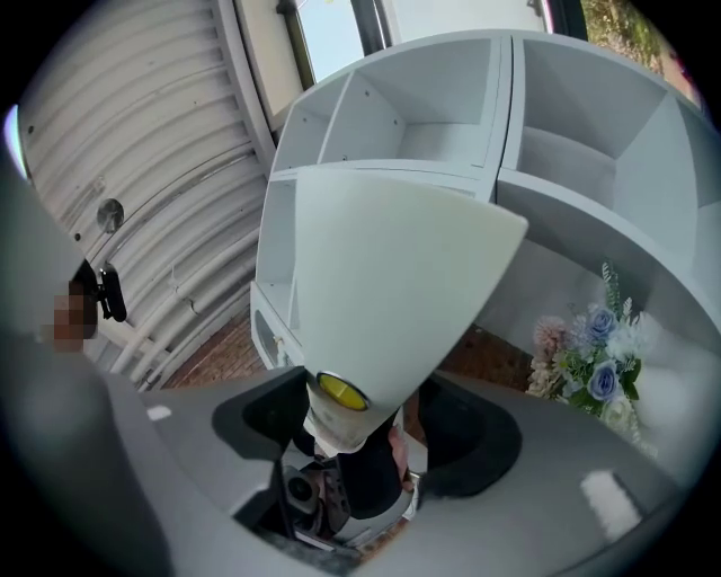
(1) Report the depth value at the spot at pixel (349, 165).
Solution: ~24.6cm.
(2) Which has more distance from the camera: the spot at pixel (215, 335) or the spot at pixel (292, 177)?
Solution: The spot at pixel (215, 335).
(3) How far is it from the spot at pixel (264, 358) over to the spot at pixel (213, 327)?
Solution: ~87.7cm.
